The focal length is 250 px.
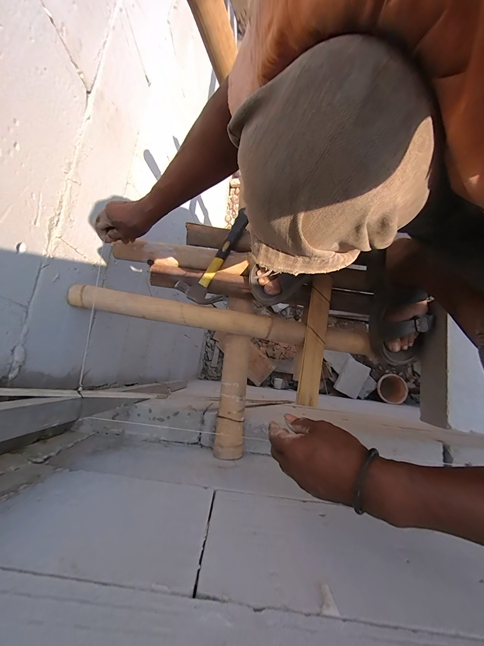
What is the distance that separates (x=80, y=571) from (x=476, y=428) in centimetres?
65.6

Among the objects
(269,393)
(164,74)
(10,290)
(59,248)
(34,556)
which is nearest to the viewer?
(34,556)

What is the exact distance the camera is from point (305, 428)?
0.313 metres

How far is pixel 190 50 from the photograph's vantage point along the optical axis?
1127 mm

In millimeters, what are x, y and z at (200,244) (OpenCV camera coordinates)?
(-105, -200, 639)

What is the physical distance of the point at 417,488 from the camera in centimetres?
22.5

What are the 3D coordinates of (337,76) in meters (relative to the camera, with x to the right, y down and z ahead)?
(0.050, -0.128, 0.130)

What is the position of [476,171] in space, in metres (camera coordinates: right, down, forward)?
(0.158, -0.101, 0.169)

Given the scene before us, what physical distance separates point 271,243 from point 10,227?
44.4cm

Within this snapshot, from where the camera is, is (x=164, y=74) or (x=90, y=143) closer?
(x=90, y=143)

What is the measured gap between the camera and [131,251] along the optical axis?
0.607 metres

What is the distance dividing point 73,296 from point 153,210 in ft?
0.863

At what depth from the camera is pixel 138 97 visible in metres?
0.781

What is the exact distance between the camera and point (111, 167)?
2.176 ft

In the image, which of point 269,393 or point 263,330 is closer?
point 263,330

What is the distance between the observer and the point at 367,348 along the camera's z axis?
0.596 metres

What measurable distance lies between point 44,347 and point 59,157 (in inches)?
14.59

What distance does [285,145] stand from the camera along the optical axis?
0.479ft

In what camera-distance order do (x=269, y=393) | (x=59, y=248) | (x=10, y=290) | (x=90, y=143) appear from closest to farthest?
(x=10, y=290), (x=59, y=248), (x=90, y=143), (x=269, y=393)

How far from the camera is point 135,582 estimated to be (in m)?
0.213

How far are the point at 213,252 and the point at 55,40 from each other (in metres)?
0.450

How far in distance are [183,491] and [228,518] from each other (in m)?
0.077

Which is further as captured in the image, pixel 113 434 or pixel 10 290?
pixel 113 434
